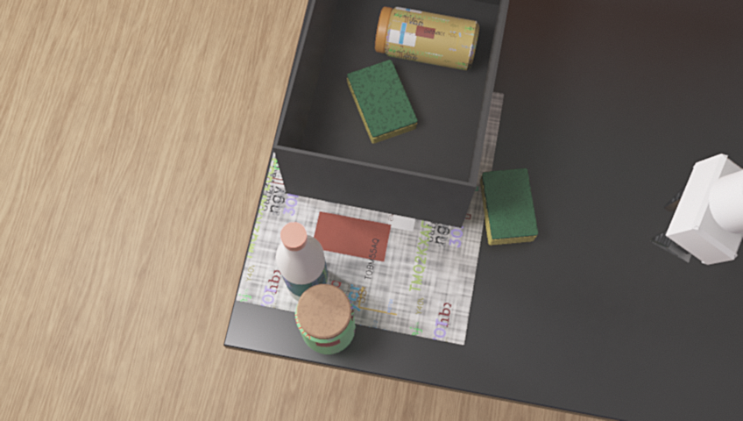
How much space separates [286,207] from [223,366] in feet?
2.964

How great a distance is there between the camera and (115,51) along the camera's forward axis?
2242mm

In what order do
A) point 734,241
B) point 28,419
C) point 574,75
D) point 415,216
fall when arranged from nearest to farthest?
point 734,241 → point 415,216 → point 574,75 → point 28,419

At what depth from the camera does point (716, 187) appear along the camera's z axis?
798mm

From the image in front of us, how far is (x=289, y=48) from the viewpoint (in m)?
2.245

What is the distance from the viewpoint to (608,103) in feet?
4.057

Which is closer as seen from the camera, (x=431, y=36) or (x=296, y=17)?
(x=431, y=36)

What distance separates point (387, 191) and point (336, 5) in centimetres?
36.0

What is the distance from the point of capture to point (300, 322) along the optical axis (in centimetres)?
100.7

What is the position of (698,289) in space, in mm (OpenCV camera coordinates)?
(461, 112, 1143)

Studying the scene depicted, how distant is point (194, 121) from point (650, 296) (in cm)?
139.5

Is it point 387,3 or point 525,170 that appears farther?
point 387,3

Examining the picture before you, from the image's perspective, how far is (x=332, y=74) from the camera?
4.089ft

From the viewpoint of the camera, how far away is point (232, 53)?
2.240m

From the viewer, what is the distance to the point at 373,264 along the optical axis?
1153mm

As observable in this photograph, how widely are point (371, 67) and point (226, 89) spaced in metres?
1.067

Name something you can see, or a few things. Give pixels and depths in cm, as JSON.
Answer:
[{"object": "sponge", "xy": [382, 101], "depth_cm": 120.1}]

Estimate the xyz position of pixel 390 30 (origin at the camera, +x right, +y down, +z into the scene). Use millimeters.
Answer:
(28, -264, 1193)
